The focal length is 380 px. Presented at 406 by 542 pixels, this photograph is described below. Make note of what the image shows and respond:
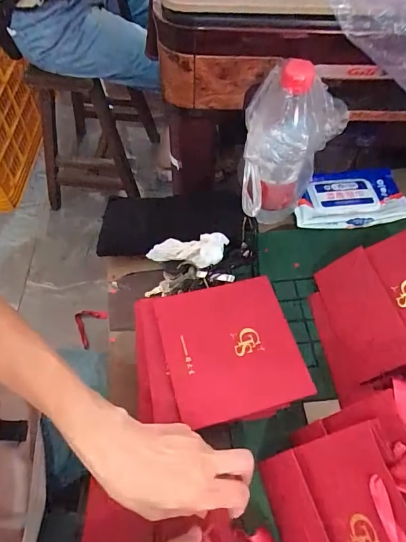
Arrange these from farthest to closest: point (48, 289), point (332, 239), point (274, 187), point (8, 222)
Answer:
point (8, 222), point (48, 289), point (332, 239), point (274, 187)

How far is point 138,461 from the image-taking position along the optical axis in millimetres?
308

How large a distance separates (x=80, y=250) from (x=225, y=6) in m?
0.78

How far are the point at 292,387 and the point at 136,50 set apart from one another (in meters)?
0.69

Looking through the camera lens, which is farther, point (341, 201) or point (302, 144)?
point (341, 201)

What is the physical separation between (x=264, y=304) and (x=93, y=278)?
699mm

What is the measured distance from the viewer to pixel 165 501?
0.30m

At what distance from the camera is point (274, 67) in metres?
0.40

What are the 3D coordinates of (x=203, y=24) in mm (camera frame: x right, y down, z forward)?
(1, -247, 368)

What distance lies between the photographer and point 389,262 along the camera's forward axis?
42.9cm

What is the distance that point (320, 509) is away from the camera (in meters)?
0.33

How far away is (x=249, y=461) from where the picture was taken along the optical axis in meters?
0.33

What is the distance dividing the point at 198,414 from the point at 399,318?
237mm

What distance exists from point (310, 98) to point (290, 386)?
29.0cm

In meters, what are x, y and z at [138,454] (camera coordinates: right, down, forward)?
(-0.052, 0.146, 0.310)

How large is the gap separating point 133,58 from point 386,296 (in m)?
0.66

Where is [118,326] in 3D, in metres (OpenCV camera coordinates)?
(-0.105, 0.068, 0.471)

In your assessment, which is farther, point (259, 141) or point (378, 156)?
point (378, 156)

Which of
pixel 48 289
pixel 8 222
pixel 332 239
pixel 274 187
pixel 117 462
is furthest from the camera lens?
pixel 8 222

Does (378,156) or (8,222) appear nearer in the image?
(378,156)

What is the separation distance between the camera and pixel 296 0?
35.9 centimetres

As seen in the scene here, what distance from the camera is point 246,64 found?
0.40 m

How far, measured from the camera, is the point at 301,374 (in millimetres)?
401
